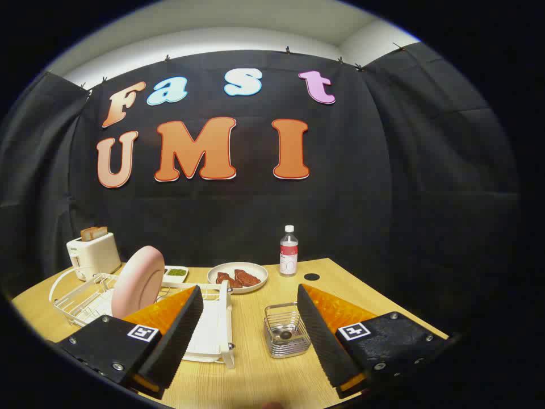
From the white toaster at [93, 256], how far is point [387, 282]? 125 centimetres
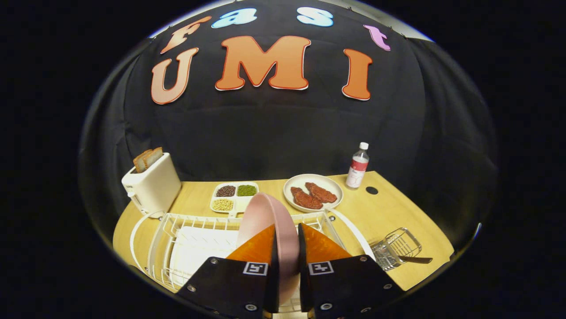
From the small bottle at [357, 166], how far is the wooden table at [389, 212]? 21 centimetres
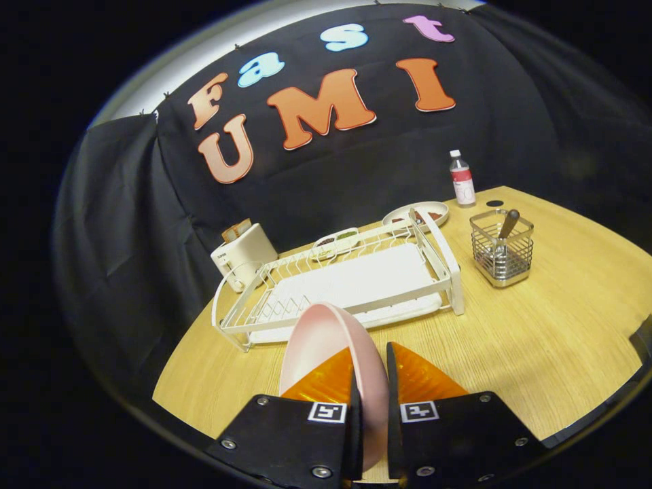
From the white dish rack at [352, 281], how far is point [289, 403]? 38 centimetres
